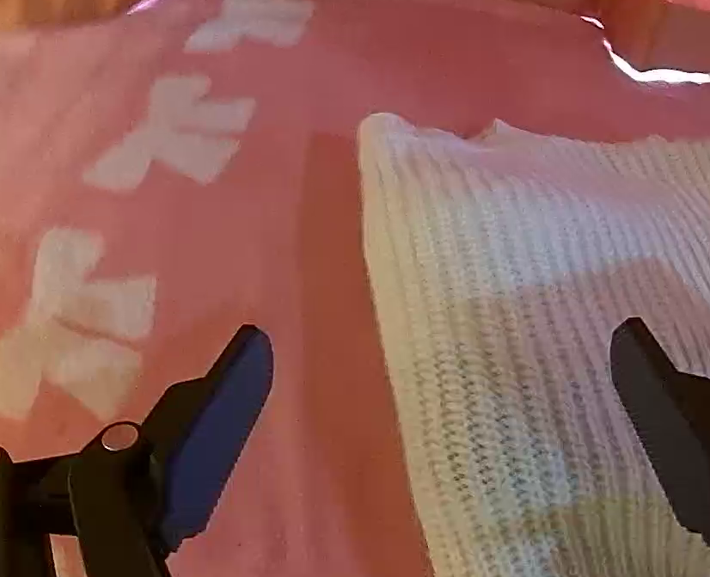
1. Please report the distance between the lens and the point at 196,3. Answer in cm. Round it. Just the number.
41
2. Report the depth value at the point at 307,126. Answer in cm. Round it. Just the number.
34
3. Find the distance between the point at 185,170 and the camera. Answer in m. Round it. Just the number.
0.31
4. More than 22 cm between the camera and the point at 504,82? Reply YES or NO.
YES
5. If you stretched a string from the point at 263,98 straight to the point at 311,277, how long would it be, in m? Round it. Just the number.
0.15
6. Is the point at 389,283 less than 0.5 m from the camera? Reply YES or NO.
YES
